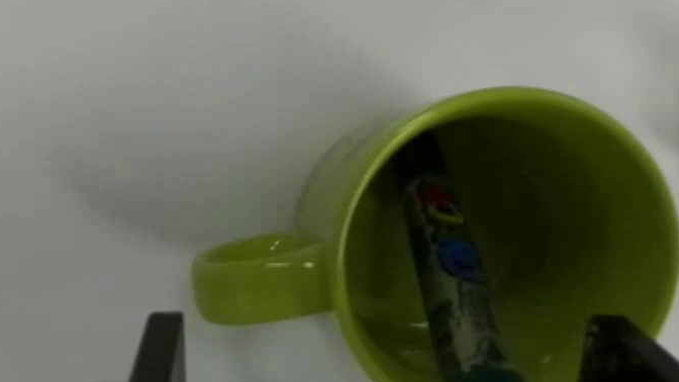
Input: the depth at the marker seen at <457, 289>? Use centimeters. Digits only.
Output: 19.2
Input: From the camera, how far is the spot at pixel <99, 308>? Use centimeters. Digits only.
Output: 25.9
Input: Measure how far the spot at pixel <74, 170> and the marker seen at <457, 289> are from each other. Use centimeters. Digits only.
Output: 14.2
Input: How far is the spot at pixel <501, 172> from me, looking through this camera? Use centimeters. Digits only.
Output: 25.5
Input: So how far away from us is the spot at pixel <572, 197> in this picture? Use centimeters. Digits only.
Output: 22.4
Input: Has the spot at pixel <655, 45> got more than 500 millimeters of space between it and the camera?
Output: no
